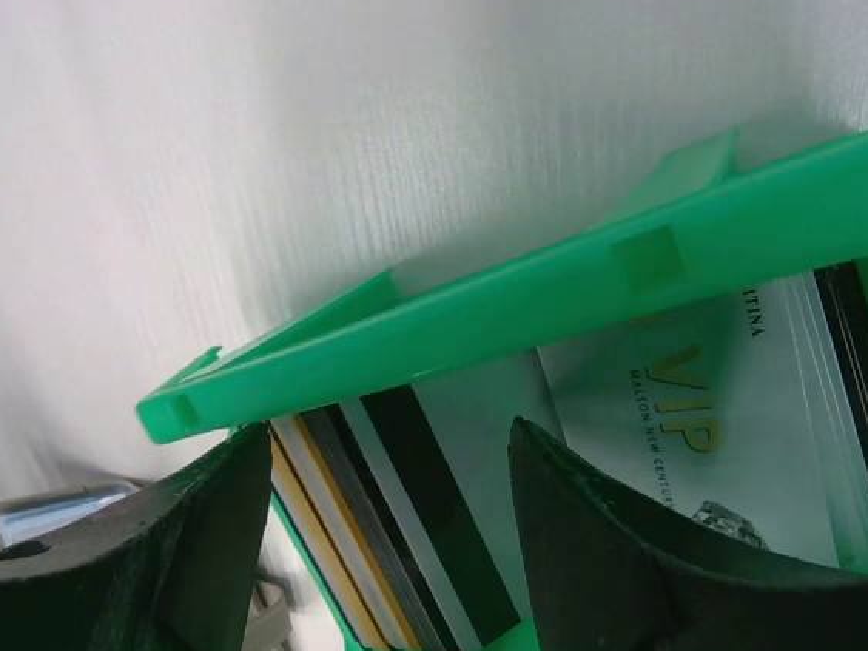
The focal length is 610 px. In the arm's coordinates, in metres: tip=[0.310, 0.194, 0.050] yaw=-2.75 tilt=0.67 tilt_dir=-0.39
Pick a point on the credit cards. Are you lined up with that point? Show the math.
Credit cards: pixel (423, 508)
Going straight down, the gripper lands at: (391, 432)
Error right in the image ≈ 0.009 m
Error up in the image ≈ -0.019 m
Image right, in the arm's axes = (cos(yaw), sin(yaw)) = (cos(-2.75), sin(-2.75)) = (-0.924, -0.382)
Image up, in the arm's axes = (-sin(yaw), cos(yaw)) = (0.382, -0.924)
Move = error right × image right + error up × image up = 0.009 × (-0.924, -0.382) + (-0.019) × (0.382, -0.924) = (-0.016, 0.014) m
New position = tip + move = (0.310, 0.194) + (-0.016, 0.014) = (0.294, 0.208) m
Length of the move = √((-0.016)² + 0.014²) = 0.021 m
Lined up (within 0.02 m)? 0.021 ≥ 0.02, so no
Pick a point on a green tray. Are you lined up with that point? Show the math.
Green tray: pixel (531, 306)
Going straight down, the gripper lands at: (391, 432)
Error right in the image ≈ 0.043 m
Error up in the image ≈ 0.054 m
Image right, in the arm's axes = (cos(yaw), sin(yaw)) = (cos(-2.75), sin(-2.75)) = (-0.924, -0.382)
Image up, in the arm's axes = (-sin(yaw), cos(yaw)) = (0.382, -0.924)
Move = error right × image right + error up × image up = 0.043 × (-0.924, -0.382) + 0.054 × (0.382, -0.924) = (-0.019, -0.066) m
New position = tip + move = (0.310, 0.194) + (-0.019, -0.066) = (0.291, 0.128) m
Length of the move = √((-0.019)² + (-0.066)²) = 0.069 m
Lined up (within 0.02 m)? 0.069 ≥ 0.02, so no
